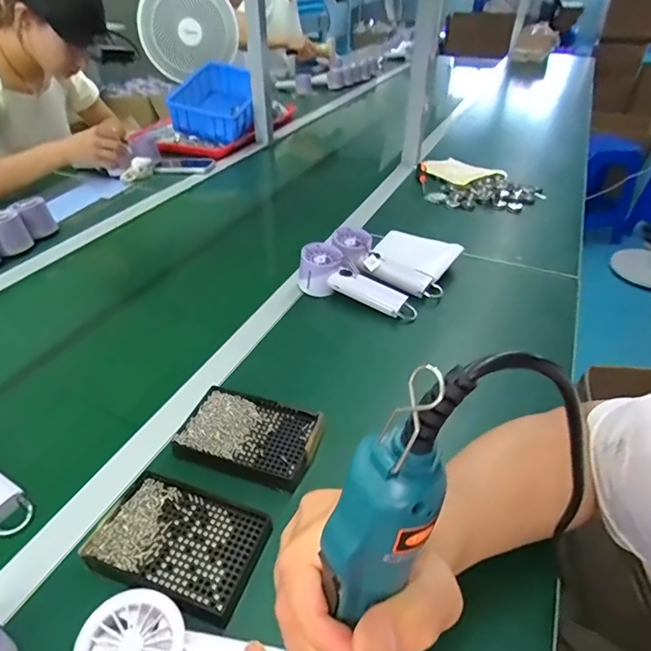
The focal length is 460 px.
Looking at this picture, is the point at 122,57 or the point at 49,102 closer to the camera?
the point at 122,57

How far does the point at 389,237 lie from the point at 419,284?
16.4cm

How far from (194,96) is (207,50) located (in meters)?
0.513

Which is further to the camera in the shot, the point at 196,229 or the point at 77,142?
the point at 196,229

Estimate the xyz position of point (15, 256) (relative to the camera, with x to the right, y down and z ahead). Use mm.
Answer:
(-565, -125, 846)

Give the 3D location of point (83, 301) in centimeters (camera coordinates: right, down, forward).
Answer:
(-71.7, -7.1, 137.3)

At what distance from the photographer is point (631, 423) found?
0.350 m

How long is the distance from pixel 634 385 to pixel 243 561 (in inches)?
38.14

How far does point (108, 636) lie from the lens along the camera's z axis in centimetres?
29.4

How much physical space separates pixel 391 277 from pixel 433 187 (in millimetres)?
491

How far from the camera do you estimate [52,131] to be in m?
1.286

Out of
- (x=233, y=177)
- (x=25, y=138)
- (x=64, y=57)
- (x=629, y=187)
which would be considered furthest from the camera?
(x=629, y=187)

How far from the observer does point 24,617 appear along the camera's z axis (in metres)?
0.366

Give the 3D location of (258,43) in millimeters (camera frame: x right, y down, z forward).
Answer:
(-179, -756, 1240)

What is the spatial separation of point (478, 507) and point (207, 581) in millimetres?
230

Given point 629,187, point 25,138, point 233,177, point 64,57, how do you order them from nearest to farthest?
point 64,57 → point 25,138 → point 233,177 → point 629,187

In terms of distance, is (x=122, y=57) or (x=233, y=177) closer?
(x=122, y=57)

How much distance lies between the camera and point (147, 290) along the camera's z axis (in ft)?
5.044

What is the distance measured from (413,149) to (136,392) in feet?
3.784

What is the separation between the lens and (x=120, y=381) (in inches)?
59.55

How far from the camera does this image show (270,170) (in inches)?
59.24

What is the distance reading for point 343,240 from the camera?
0.767 m

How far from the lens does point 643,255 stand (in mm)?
2352
